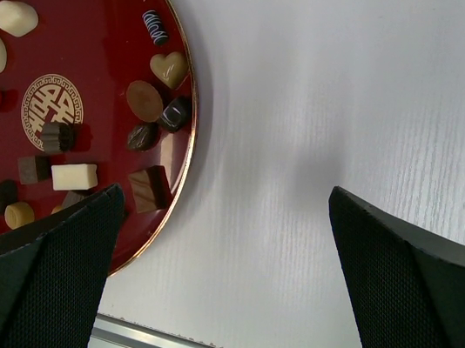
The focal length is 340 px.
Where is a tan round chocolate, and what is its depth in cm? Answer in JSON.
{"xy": [144, 98], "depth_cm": 25.6}
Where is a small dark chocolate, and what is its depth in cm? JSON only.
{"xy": [2, 196], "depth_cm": 31.0}
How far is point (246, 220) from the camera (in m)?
0.258
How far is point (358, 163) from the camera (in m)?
0.232
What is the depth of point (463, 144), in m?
0.213
